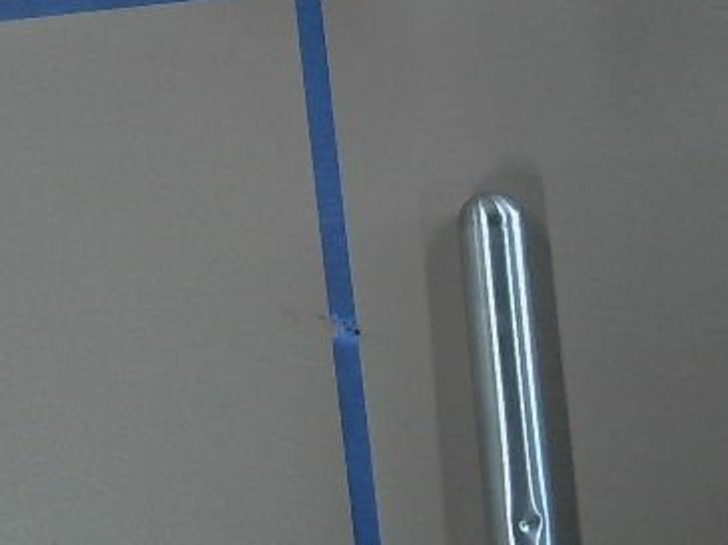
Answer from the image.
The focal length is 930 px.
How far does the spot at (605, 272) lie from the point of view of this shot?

35.9 cm

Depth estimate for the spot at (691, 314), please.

36.2 cm

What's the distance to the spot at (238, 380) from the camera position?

35.8 cm

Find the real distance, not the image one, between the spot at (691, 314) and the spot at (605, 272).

3.7 cm

